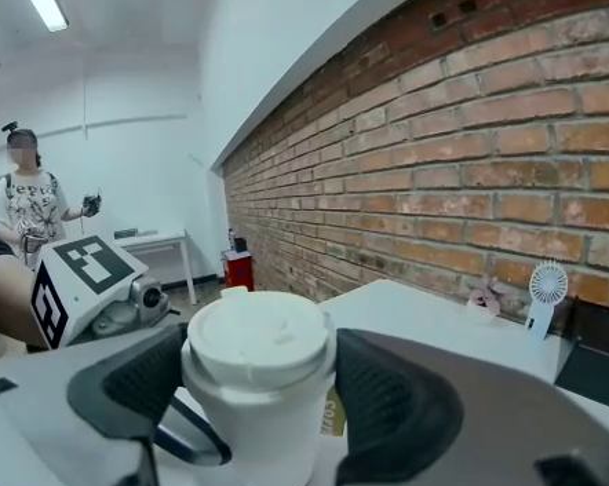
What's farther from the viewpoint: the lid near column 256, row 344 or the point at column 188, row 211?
The point at column 188, row 211.
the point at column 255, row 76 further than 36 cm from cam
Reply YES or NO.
YES.
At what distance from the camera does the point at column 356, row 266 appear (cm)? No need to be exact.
71 cm.
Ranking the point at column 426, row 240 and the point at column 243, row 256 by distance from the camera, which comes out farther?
The point at column 243, row 256.
